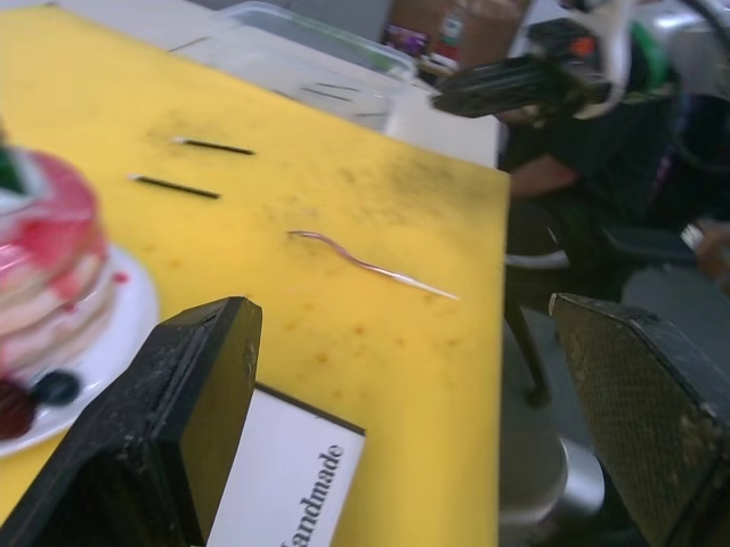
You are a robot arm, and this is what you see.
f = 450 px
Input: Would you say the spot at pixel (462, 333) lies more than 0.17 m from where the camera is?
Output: Yes.
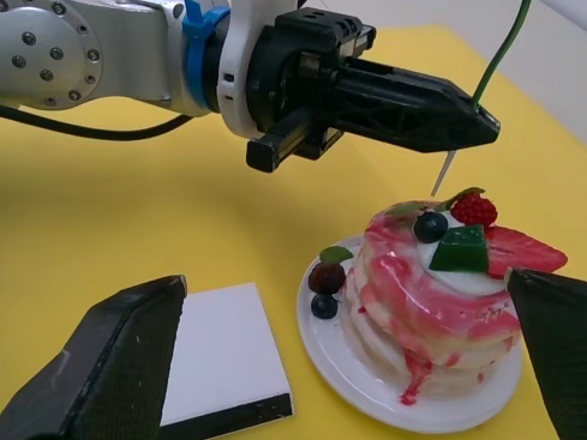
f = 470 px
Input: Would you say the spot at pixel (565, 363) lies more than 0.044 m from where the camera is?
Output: Yes.
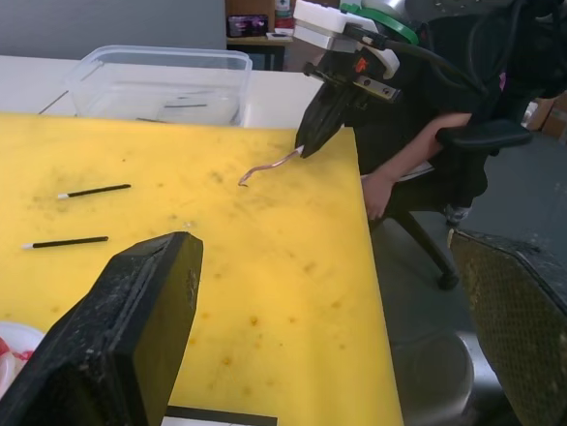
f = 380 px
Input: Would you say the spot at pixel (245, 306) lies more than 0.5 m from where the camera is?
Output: No.
